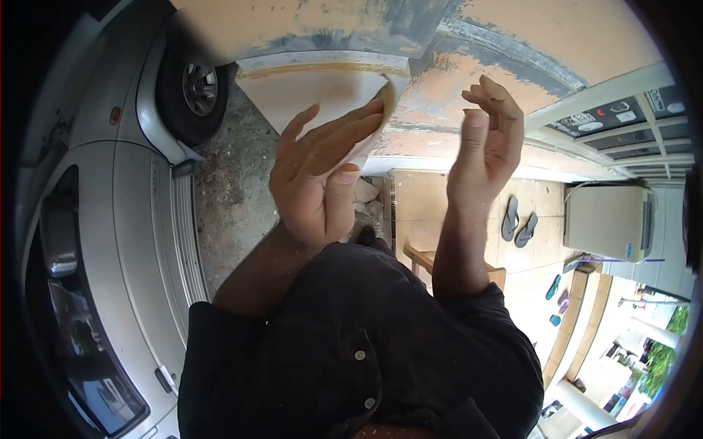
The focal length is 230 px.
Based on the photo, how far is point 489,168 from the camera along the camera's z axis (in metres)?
0.179

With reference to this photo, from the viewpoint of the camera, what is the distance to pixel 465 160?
17.5cm

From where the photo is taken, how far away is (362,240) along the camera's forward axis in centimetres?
140.3

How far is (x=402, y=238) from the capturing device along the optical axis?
47.84 inches

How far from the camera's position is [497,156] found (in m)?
0.176

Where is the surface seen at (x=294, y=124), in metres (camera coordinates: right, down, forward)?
(-0.058, -0.084, 0.181)

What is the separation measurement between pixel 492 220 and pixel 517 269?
0.455 m

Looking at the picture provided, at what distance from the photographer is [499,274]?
73.2 cm

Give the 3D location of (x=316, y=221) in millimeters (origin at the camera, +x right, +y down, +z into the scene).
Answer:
(-33, 1, 172)

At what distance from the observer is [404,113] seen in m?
0.410

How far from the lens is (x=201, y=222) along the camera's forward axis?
131.0 centimetres

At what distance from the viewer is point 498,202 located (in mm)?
1260

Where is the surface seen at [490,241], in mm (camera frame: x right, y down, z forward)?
(844, 141, 1258)
